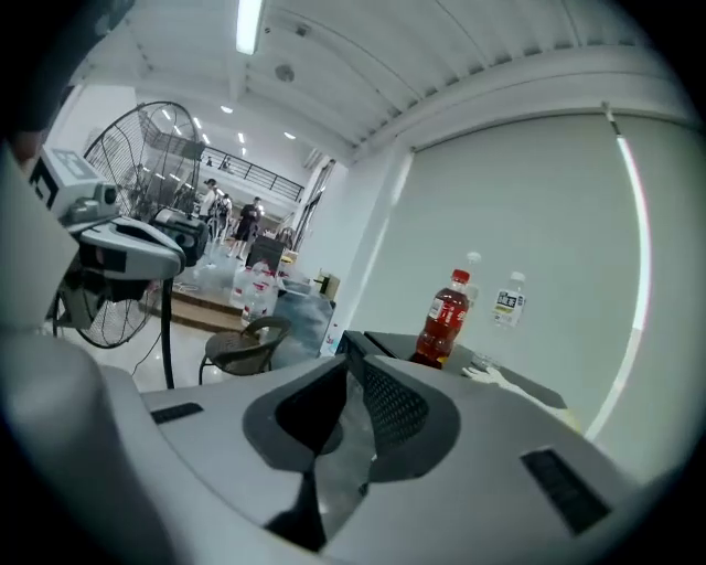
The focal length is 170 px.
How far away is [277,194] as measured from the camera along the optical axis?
249.20 inches

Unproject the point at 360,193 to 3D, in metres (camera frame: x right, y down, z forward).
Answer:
(0.030, -0.952, 1.801)

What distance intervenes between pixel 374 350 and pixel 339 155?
2.82 meters

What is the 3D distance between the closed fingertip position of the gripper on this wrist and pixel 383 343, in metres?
0.18

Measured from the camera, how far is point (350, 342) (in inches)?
8.76

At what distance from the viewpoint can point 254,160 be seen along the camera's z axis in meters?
5.48

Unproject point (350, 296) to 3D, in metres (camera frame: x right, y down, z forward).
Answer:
(-0.067, 0.182, 1.525)

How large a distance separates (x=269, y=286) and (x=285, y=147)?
7048 millimetres

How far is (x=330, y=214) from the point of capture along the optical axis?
8.066 ft

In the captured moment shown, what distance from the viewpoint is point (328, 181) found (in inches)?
136.59

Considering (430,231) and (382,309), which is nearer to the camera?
(430,231)

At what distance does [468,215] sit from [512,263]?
1.371 feet

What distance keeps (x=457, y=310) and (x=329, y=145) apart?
2.84 m

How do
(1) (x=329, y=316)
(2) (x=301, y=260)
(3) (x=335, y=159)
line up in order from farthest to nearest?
(2) (x=301, y=260) → (3) (x=335, y=159) → (1) (x=329, y=316)

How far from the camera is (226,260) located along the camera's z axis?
10.316 feet

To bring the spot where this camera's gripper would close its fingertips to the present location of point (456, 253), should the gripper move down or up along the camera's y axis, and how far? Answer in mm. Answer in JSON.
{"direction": "up", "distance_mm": 196}

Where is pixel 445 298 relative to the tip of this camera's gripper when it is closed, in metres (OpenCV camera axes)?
(0.152, -0.017, 0.150)

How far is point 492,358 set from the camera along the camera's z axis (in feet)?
0.91

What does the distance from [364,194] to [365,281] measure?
94.0 centimetres

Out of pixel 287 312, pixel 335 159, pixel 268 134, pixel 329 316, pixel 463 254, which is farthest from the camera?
pixel 268 134

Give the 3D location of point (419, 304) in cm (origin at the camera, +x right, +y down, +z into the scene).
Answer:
(41.0, 18.1, 105.6)

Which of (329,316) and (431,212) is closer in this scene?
(431,212)

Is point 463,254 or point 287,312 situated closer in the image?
point 463,254

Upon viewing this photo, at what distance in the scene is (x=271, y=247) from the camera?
253.4 centimetres

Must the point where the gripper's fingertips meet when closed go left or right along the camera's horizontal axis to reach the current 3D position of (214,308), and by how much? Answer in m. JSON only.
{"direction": "left", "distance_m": 1.739}

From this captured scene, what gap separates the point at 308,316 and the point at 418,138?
203.5 cm

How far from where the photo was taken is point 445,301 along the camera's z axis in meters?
0.25
